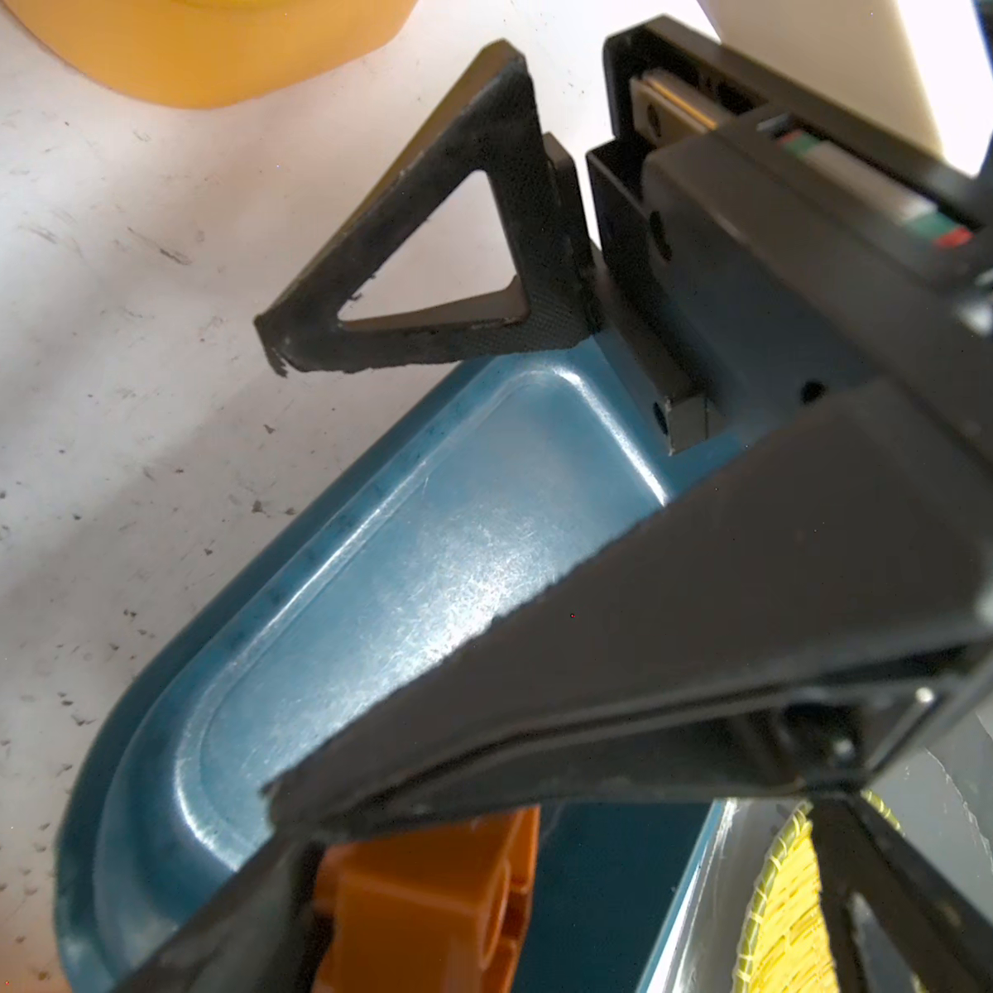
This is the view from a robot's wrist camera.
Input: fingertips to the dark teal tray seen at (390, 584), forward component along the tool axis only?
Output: 10.6 cm
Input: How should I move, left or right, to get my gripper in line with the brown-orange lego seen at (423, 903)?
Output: Left
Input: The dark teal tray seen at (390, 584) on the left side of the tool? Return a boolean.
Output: True
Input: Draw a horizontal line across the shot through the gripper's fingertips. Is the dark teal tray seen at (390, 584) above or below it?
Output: Above
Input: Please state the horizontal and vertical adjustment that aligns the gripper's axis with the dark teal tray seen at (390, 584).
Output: Left by 6.7 cm / down by 3.4 cm
